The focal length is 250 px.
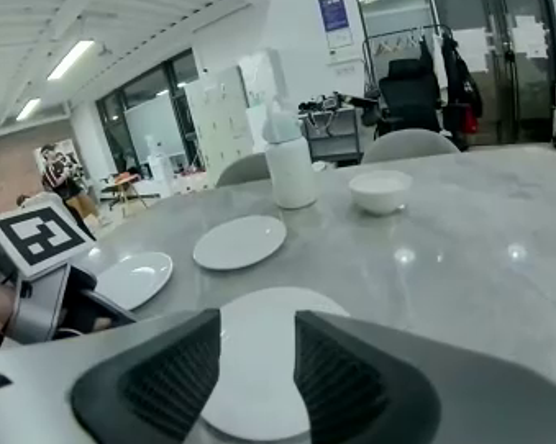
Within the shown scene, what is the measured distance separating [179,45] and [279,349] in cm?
422.8

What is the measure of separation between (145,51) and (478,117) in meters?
4.834

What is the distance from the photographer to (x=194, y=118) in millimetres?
3155

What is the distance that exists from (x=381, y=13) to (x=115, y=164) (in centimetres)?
508.9

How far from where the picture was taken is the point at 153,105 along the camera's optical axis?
12.649 feet

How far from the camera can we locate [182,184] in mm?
4074

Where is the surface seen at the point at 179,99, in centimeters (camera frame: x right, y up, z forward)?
(-170.8, 213.4, 376.8)

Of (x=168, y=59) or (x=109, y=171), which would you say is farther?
(x=109, y=171)

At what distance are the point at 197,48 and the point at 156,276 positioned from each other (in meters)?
3.869

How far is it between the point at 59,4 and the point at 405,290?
3.305 metres

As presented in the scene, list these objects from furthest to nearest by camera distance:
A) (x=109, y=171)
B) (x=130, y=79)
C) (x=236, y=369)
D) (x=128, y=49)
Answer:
(x=109, y=171), (x=130, y=79), (x=128, y=49), (x=236, y=369)

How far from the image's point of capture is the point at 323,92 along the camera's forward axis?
280.4 centimetres

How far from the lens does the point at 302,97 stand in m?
2.910

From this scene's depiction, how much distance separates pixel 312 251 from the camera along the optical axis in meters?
0.347

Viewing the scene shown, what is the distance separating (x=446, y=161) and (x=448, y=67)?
2.425 metres

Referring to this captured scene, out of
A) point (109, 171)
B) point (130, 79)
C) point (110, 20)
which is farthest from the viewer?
point (109, 171)

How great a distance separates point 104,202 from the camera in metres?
4.373

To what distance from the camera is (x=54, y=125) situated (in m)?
3.691

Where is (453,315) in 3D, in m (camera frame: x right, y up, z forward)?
(0.162, -0.090, 0.203)

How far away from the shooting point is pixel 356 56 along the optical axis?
248.2cm

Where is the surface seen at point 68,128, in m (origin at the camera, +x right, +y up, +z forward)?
(-4.435, 1.882, 3.929)

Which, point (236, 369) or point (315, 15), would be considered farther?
point (315, 15)

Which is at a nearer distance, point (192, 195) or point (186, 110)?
point (192, 195)
